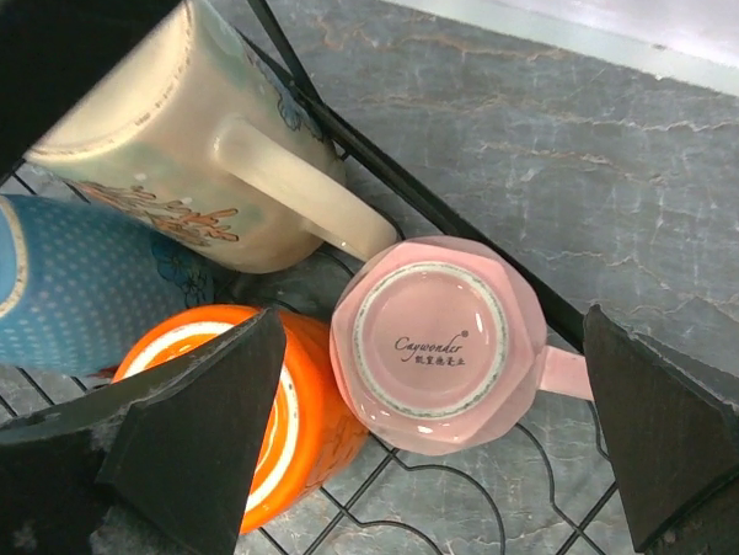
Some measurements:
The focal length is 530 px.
- nearer jaws the cream patterned mug located at (188, 143) vs the light blue cup located at (51, 278): The cream patterned mug
- gripper nearer the pink cup located at (445, 363) vs the orange mug located at (315, 437): The pink cup
